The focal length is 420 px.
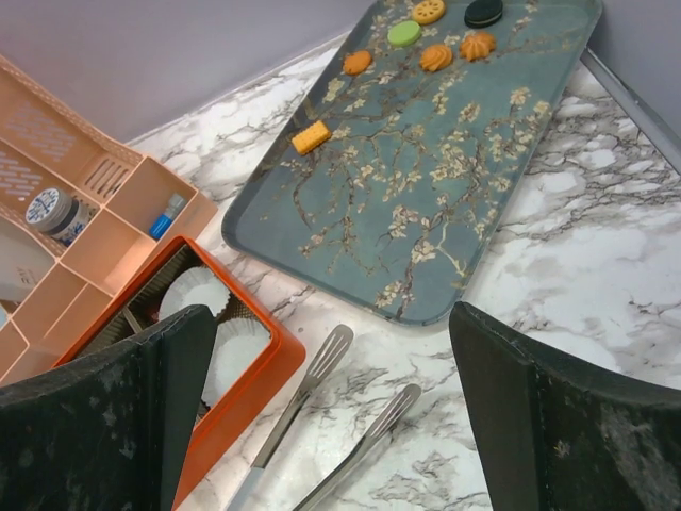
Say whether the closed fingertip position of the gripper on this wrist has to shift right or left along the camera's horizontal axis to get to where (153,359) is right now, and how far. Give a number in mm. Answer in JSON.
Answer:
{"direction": "left", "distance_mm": 42}

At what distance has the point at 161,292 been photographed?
1.591 ft

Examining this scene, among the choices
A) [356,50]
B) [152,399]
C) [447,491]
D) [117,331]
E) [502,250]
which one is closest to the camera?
[152,399]

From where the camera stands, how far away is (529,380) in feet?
0.272

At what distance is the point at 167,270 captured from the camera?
48.0 cm

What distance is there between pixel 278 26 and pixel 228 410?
538 mm

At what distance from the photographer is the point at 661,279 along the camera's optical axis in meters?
0.328

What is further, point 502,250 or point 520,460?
point 502,250

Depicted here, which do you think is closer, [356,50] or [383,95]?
[383,95]

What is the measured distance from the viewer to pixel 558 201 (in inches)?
15.27

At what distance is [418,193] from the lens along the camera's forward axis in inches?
17.39

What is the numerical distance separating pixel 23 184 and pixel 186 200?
25.8 centimetres

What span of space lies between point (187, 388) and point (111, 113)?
696 mm

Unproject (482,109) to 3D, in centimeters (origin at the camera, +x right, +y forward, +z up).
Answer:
(15.4, 46.2, 16.6)

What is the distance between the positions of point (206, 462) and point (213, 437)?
1.36 inches

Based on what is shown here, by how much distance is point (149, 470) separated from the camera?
0.101 m

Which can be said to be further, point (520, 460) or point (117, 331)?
point (117, 331)

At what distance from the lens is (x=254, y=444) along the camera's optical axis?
38.9 centimetres

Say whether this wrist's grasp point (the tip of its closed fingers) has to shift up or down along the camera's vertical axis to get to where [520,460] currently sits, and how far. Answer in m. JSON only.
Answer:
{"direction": "down", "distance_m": 0.024}

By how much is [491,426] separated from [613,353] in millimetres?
271

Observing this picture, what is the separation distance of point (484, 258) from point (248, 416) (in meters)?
0.266

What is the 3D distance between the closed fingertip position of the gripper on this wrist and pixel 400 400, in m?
0.236

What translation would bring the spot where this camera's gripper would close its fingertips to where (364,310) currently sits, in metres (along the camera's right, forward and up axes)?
(0.025, 0.243, -0.029)

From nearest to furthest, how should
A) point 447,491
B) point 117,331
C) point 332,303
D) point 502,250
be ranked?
point 447,491, point 502,250, point 332,303, point 117,331

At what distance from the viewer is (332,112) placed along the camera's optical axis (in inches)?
21.65

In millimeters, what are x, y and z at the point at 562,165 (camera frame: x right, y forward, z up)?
(213, 403, 90)

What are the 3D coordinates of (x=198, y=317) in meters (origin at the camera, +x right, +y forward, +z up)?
(-0.047, 0.135, -0.019)
